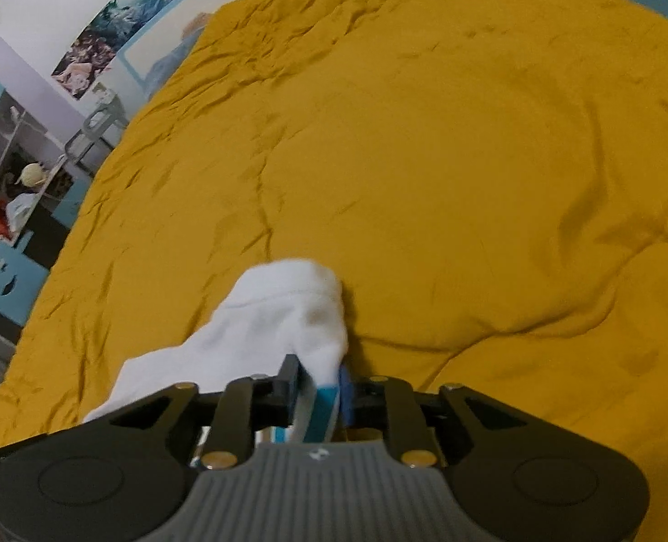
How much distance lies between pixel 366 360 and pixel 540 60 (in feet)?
0.92

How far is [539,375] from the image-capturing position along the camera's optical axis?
11.4cm

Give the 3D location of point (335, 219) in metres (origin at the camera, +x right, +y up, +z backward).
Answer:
(0.001, 0.036, -0.232)

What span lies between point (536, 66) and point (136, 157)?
95.4cm

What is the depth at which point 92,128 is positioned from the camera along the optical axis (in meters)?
1.28

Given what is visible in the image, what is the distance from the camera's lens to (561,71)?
0.616ft

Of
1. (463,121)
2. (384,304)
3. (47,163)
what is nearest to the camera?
(384,304)

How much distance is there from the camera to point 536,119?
181 mm

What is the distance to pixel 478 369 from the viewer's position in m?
0.13

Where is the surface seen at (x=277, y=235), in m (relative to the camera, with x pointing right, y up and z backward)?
(-0.044, 0.028, -0.258)

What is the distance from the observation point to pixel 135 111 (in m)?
1.56

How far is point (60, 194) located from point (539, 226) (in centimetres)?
222.5

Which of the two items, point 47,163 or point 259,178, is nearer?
point 259,178

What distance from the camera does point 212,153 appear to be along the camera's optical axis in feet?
1.58

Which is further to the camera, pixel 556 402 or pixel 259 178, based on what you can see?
pixel 259 178

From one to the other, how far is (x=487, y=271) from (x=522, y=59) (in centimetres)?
21.8

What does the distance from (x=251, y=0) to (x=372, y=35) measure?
2.689 feet

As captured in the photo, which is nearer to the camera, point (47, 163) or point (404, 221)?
point (404, 221)

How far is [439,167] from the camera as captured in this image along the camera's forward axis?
0.21 meters

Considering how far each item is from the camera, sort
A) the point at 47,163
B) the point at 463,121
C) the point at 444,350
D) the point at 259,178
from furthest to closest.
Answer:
the point at 47,163, the point at 259,178, the point at 463,121, the point at 444,350

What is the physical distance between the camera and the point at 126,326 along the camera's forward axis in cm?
31.6

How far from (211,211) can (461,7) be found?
0.48 meters

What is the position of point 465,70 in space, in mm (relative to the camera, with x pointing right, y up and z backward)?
(122, 184, -254)
